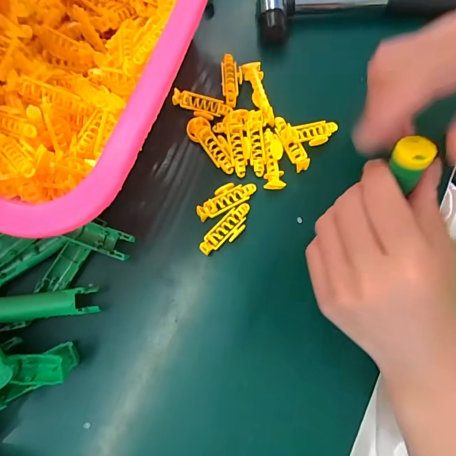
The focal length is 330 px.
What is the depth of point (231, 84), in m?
0.276
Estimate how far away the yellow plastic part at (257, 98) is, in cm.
27.4
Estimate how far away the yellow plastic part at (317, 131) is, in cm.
26.5
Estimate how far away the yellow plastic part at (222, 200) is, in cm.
25.5
